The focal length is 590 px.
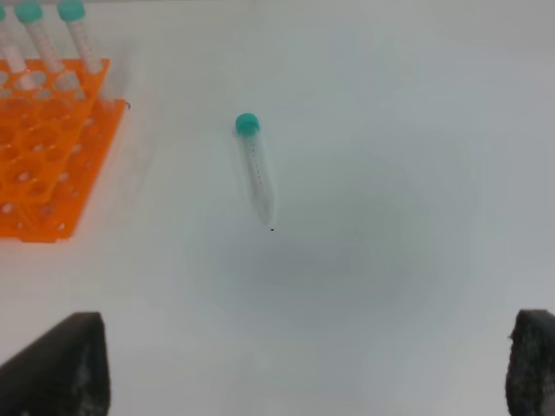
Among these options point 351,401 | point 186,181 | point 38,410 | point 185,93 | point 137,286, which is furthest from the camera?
point 185,93

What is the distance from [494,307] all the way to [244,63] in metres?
0.343

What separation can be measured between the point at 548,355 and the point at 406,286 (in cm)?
31.7

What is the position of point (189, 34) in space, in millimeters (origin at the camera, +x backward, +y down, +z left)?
(-642, -187, 95)

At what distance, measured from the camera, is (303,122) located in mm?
545

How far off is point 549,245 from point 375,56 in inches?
10.38

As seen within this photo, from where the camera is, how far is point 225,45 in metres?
0.626

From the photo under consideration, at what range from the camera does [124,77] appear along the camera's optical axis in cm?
59.9

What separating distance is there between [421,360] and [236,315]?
0.425 feet

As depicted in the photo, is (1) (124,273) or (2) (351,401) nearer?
(2) (351,401)

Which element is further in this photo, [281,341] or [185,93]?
[185,93]

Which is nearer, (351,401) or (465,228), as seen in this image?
(351,401)

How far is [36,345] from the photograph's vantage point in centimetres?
10.9

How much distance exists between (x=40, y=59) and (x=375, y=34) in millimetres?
331

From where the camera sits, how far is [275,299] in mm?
427

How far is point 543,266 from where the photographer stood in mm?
432

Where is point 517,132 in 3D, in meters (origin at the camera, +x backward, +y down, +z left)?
(-0.522, -0.067, -0.212)

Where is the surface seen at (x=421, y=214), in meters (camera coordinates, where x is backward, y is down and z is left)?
(-0.469, 0.005, -0.114)

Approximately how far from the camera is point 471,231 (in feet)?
1.495

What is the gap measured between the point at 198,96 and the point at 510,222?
306 millimetres

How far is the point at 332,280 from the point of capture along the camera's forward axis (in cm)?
43.5

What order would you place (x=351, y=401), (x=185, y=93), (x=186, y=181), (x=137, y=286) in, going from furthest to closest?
1. (x=185, y=93)
2. (x=186, y=181)
3. (x=137, y=286)
4. (x=351, y=401)

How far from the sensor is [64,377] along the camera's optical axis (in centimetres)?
11.1
